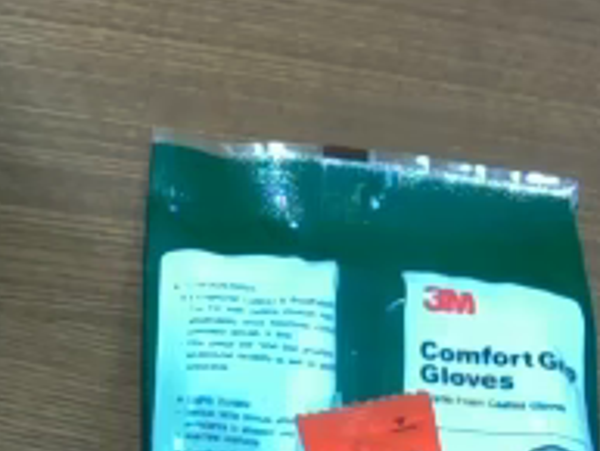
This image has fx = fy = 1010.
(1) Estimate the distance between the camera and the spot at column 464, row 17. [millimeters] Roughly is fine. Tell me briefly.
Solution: Estimated at 378 millimeters.
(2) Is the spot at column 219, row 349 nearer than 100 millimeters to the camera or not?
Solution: No.
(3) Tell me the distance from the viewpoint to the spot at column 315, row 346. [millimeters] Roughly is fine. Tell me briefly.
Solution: It's about 288 millimeters away.
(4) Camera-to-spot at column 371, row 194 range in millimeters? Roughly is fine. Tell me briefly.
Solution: Estimated at 330 millimeters.
